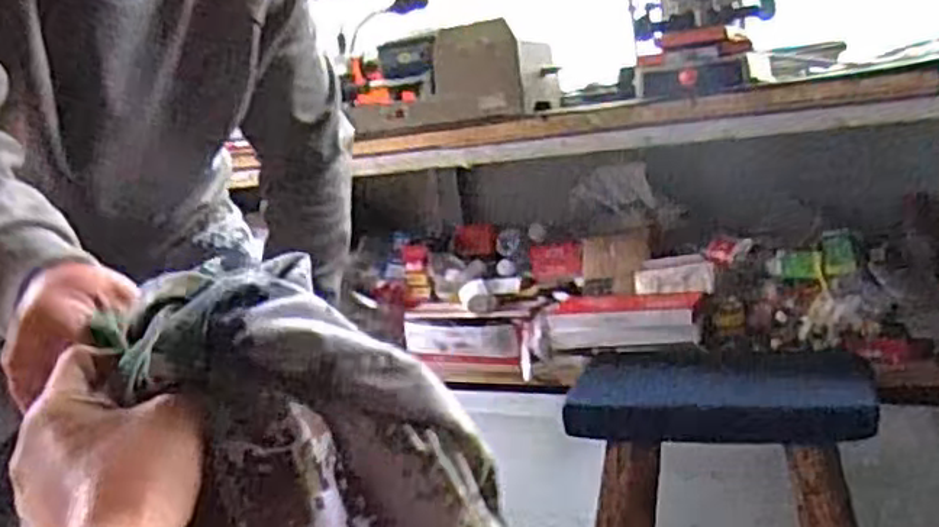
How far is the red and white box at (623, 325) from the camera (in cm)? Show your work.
Edge pixels: (548, 325), (693, 317)
Actual size ≈ 22.8 cm
Apparent size = √((693 − 548)² + (325 − 317)²) = 145 px
Focal length ≈ 900 px
Distance from the camera = focal length × actual size ÷ apparent size = 900 × 22.8 ÷ 145 = 141.5 cm
